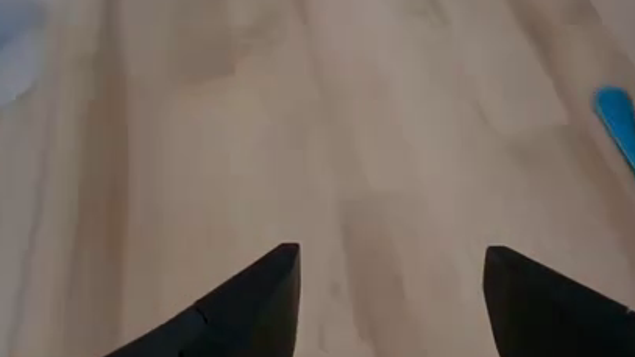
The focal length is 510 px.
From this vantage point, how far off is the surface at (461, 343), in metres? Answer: Close to 0.214 metres.
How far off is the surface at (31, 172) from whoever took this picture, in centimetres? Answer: Maybe 29.7 centimetres.
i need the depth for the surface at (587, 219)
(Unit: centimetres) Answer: Estimated at 23.6 centimetres.
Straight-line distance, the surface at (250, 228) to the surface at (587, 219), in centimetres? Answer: My estimate is 16.7 centimetres.
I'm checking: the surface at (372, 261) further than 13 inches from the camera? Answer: no
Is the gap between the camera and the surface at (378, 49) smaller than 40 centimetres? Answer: yes
